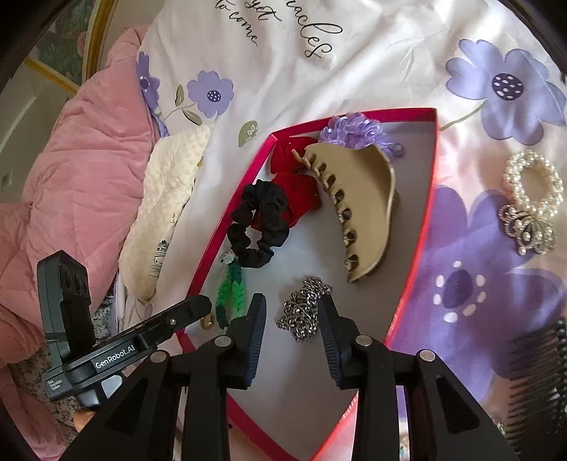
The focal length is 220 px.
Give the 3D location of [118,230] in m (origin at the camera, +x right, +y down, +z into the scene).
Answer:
(-0.445, -0.034, 0.449)

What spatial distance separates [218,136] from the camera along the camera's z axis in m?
0.422

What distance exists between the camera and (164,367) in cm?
6.1

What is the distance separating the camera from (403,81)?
6.56 inches

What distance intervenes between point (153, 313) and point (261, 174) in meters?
0.326

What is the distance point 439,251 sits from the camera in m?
0.118

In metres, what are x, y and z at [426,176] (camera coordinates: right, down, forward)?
(0.105, -0.051, 0.136)

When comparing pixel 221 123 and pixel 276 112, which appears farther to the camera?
pixel 221 123

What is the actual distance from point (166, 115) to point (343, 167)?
2.040 feet

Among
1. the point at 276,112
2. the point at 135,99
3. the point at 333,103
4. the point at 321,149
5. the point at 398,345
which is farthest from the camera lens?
the point at 135,99

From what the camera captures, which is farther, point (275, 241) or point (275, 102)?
point (275, 102)

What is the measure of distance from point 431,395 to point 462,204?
0.429 ft

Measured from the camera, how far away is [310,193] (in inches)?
7.86

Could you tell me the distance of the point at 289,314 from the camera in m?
0.167

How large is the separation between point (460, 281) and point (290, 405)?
0.477 ft

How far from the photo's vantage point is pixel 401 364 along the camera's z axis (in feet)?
0.218

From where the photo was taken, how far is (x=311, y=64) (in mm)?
251
